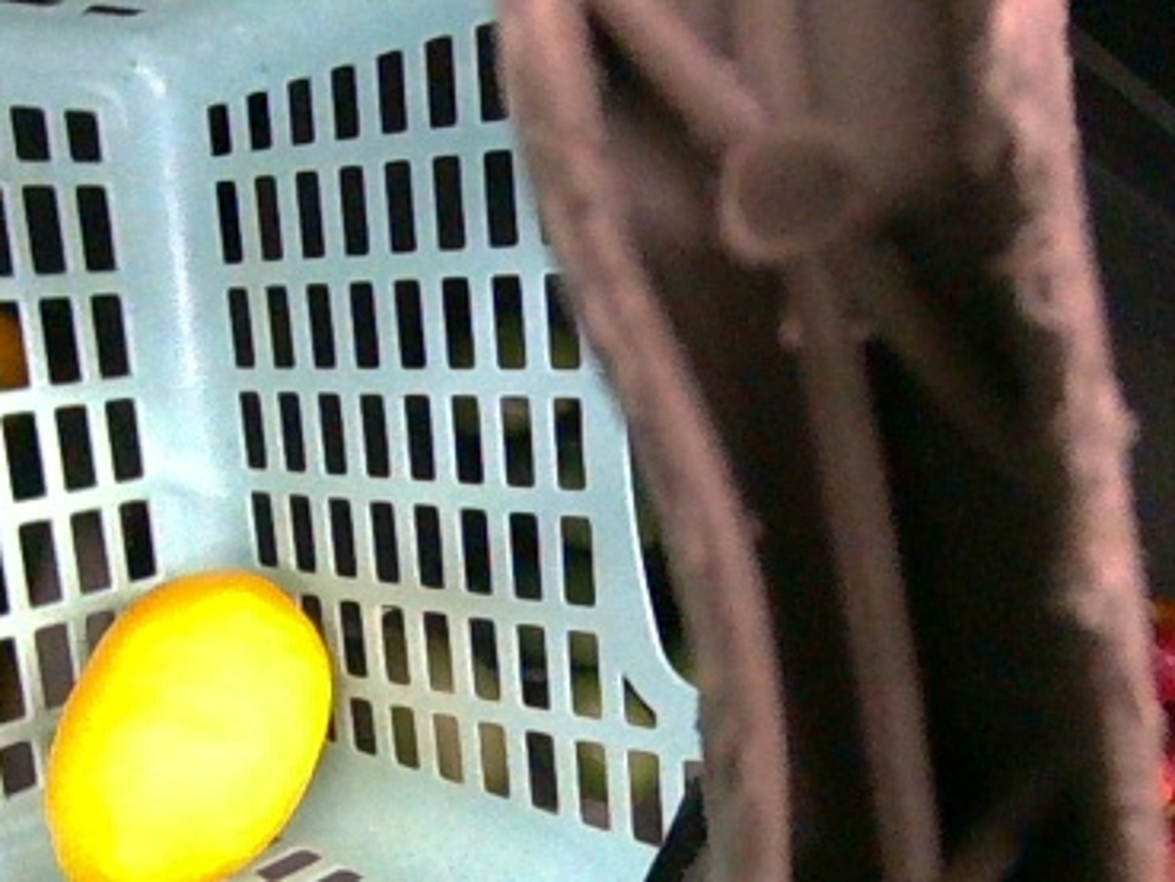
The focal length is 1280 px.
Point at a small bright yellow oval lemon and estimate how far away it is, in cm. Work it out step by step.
Position in the image: (189, 740)
Edges: (78, 688), (297, 798)
Span in the image = √((297 - 78)² + (798 - 688)²) = 245 px
Real span ≈ 5.8 cm
Distance = focal length · real span / span in the image = 1280 · 5.8 / 245 = 30.3 cm
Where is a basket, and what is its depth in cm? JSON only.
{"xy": [106, 49], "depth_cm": 30.3}
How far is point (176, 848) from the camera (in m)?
0.29
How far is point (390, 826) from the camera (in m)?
0.33
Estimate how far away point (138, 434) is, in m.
0.32
